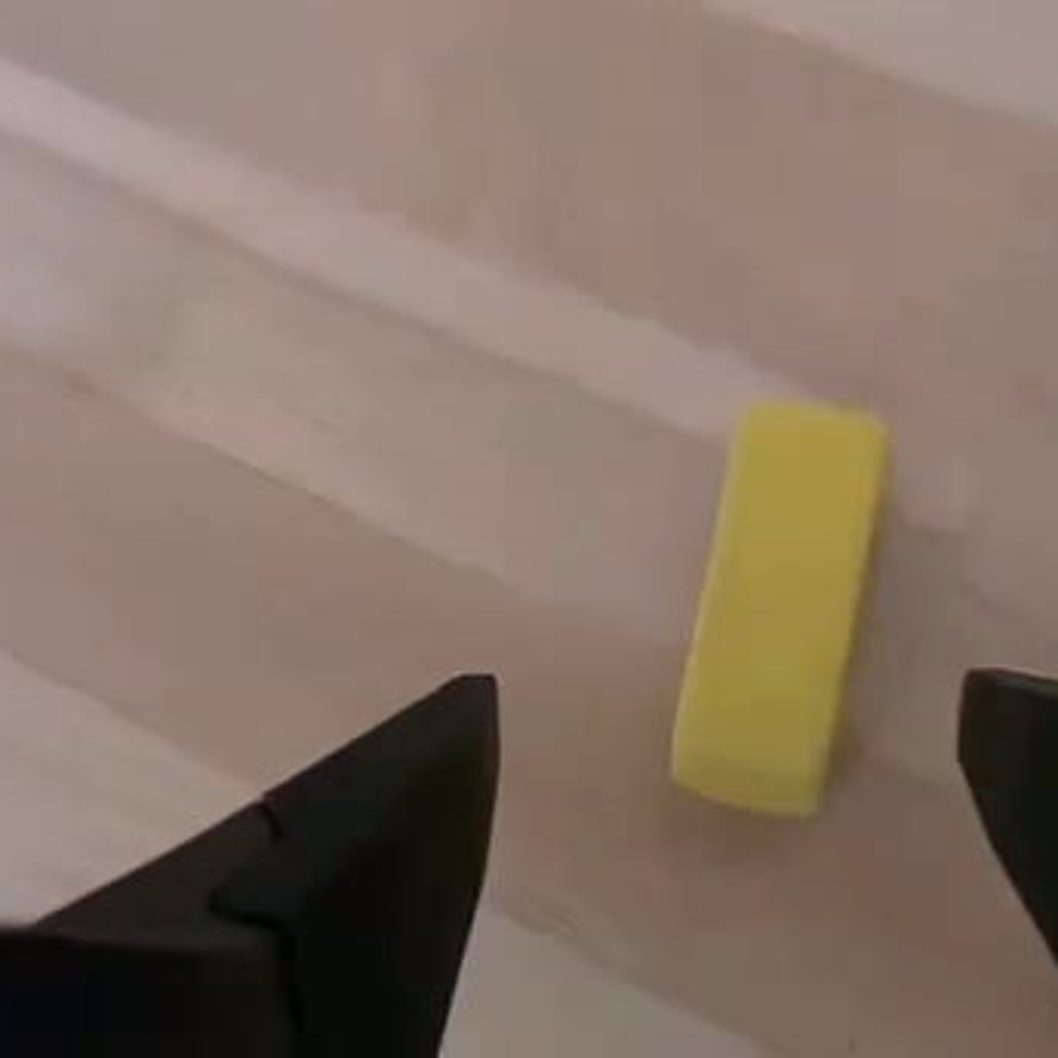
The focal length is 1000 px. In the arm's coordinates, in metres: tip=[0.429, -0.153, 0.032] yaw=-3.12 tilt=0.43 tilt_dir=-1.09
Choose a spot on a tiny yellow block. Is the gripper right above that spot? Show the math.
Tiny yellow block: at (779, 604)
Going straight down, the gripper lands at: (767, 685)
Gap right in the image ≈ 0.001 m
Gap up in the image ≈ 0.011 m
Image right, in the arm's axes = (cos(yaw), sin(yaw)) = (cos(-3.12), sin(-3.12)) = (-1.000, -0.022)
Image up, in the arm's axes = (-sin(yaw), cos(yaw)) = (0.022, -1.000)
Move = gap right × image right + gap up × image up = 0.001 × (-1.000, -0.022) + 0.011 × (0.022, -1.000) = (-0.001, -0.011) m
New position = tip + move = (0.429, -0.153) + (-0.001, -0.011) = (0.428, -0.164) m
Length of the move = √((-0.001)² + (-0.011)²) = 0.011 m
Lined up (within 0.02 m)? 0.011 < 0.02, so yes
